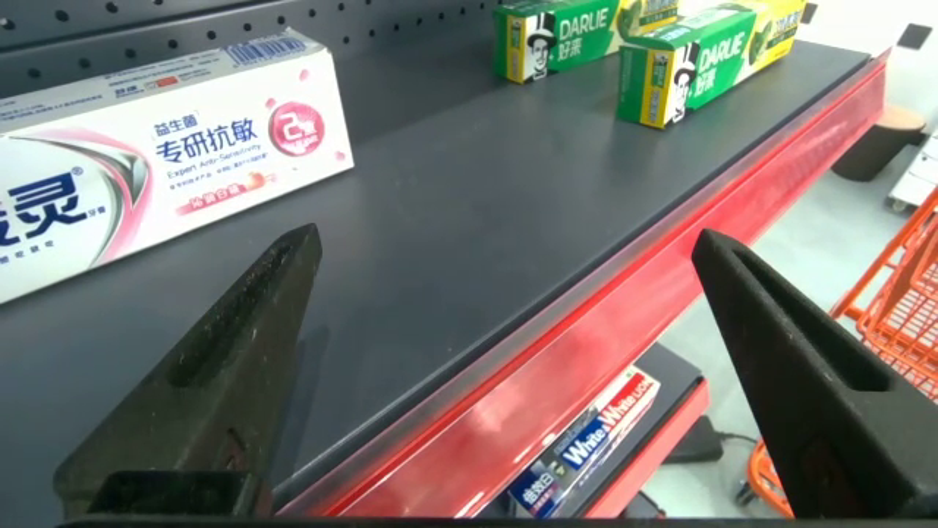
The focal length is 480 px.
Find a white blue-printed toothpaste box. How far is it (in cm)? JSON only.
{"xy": [154, 147], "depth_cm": 21.3}
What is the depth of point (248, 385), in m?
0.088
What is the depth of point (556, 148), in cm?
26.6
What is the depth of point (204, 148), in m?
0.225
